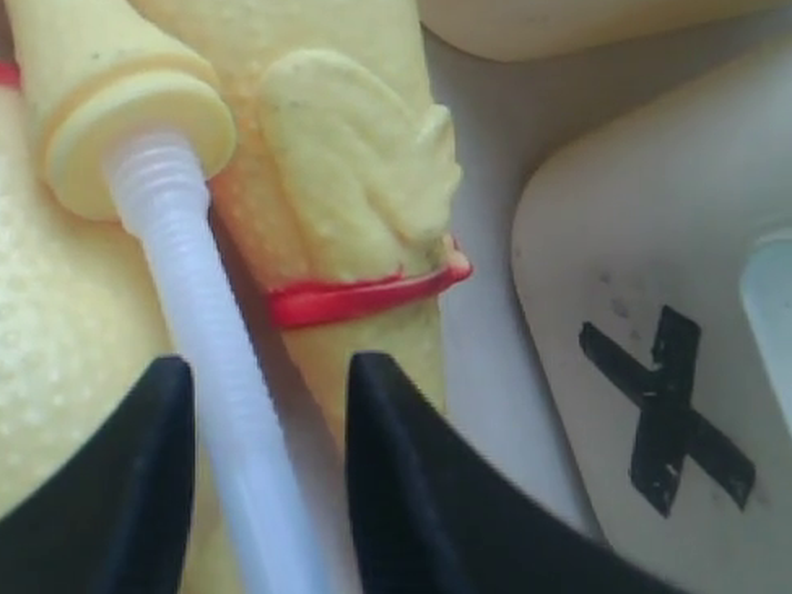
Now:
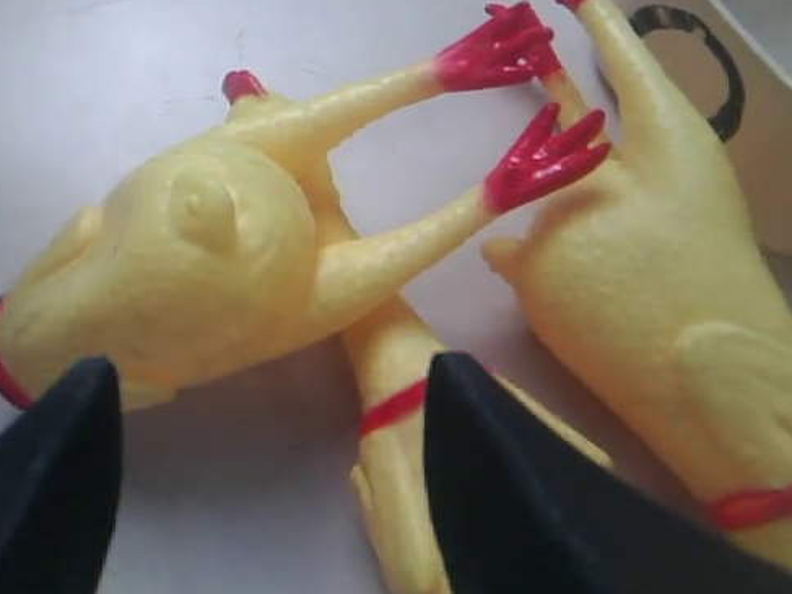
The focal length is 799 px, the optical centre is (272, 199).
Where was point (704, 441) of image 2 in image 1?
[278, 211]
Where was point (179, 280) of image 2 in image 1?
out of view
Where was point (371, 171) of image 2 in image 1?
out of view
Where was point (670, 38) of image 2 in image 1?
out of view
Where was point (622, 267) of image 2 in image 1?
out of view
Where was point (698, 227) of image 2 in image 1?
out of view
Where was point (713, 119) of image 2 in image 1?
out of view
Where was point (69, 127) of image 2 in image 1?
out of view
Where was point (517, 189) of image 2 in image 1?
out of view
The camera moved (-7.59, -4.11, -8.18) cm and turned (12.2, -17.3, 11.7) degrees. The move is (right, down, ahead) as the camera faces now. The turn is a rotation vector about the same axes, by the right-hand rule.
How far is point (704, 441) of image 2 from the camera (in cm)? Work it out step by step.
Match in image 1: (278, 211)
Lens distortion: small
With the camera's turn undone = (278, 211) rotated by (-12.2, 17.3, -11.7) degrees = (551, 362)
Shift in x = 551 − 704 = -153 px
Pixels from centre = 551 − 272 = 279 px
Depth = (focal length × move right − pixels from centre × move ahead) ÷ shift = (799 × (-7.59) − 279 × (-8.18)) ÷ (-153) = (-6064.41 − (-2282.22)) ÷ (-153) = -3782.19 ÷ (-153) = 24.7 cm
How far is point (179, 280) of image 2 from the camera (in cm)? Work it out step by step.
Match in image 1: out of view, so can't triangulate
Estimated depth ≈ 24.7 cm
